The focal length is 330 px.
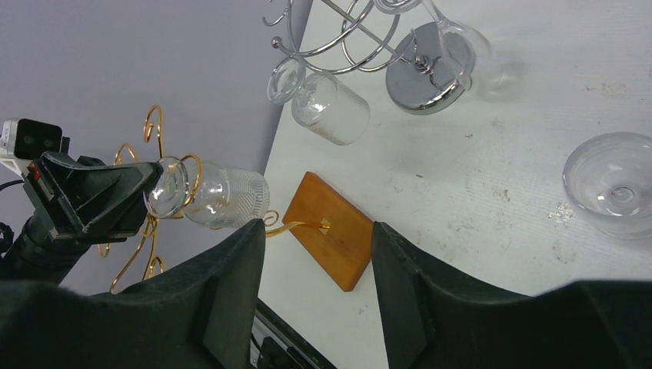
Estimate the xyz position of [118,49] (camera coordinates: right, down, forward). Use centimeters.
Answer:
(-34.9, -22.8, 56.1)

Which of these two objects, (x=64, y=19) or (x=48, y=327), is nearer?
(x=48, y=327)

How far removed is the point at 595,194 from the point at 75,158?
0.693 meters

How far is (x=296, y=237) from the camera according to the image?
0.655 metres

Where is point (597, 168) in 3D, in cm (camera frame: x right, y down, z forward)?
(18.5, -1.0, 22.3)

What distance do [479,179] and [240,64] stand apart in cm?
53.3

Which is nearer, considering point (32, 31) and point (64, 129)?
point (32, 31)

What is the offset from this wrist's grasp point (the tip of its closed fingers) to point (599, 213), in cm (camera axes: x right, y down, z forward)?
(18.8, 0.2, 7.2)

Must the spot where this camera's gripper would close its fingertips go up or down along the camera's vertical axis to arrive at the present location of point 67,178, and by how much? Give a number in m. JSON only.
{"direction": "up", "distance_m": 0.023}

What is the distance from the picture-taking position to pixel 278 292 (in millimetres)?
690

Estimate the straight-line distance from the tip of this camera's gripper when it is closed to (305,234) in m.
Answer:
0.497

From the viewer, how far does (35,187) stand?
0.306 metres

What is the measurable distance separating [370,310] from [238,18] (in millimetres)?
620

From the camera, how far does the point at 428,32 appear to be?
0.522 meters

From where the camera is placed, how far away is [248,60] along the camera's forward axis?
72.4 cm

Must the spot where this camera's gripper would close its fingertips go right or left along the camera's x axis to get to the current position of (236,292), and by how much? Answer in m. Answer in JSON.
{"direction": "left", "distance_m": 0.023}

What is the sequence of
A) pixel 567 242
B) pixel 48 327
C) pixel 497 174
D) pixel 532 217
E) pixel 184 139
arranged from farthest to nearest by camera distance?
pixel 184 139, pixel 497 174, pixel 532 217, pixel 567 242, pixel 48 327

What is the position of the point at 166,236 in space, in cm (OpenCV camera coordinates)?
(-33.1, 11.0, 69.9)

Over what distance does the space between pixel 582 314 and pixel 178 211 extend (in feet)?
1.023

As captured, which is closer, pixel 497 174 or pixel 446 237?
pixel 497 174

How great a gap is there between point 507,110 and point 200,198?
1.305 feet

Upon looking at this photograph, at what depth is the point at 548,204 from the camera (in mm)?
390

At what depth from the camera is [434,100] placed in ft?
1.637

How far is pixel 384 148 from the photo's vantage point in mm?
569

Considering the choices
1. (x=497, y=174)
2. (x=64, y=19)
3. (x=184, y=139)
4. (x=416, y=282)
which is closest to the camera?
(x=416, y=282)

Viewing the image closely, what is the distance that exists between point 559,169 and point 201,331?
0.443 metres

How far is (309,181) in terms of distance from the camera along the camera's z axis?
25.73 inches
